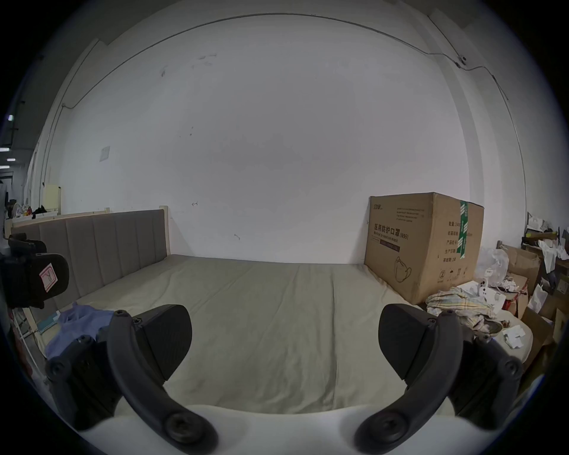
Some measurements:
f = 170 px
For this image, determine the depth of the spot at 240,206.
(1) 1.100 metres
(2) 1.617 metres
(1) 1.100 metres
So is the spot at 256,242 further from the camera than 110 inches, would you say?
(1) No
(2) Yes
(1) No
